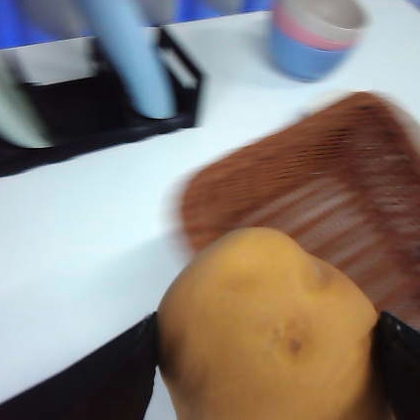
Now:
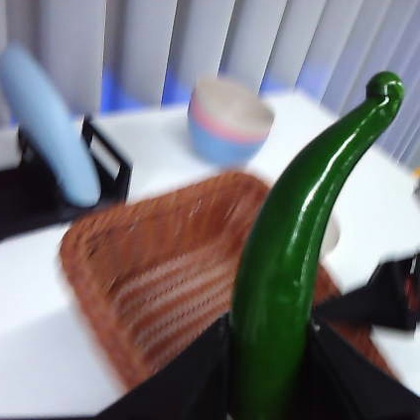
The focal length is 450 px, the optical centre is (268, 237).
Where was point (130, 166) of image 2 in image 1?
[206, 78]
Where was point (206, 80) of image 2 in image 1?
out of view
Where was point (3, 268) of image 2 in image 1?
[78, 185]
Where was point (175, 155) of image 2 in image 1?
[252, 65]
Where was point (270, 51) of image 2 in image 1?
out of view
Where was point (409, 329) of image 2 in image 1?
out of view
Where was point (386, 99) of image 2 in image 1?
out of view
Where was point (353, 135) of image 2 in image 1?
moved
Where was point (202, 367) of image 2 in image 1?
on the gripper
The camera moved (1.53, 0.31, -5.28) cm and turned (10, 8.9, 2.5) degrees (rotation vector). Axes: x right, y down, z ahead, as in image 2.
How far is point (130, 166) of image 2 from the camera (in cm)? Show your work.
Match in image 1: (206, 78)
Lens distortion: small
Corrected for the turn = (206, 78) rotated by (-10, -8.9, -2.5) degrees = (132, 163)
Disparity in y = 163 - 166 = -3 px, too small to triangulate
Depth ≈ 61.0 cm
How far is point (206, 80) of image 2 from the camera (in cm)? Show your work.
Match in image 1: out of view, so can't triangulate
Depth ≈ 82.2 cm
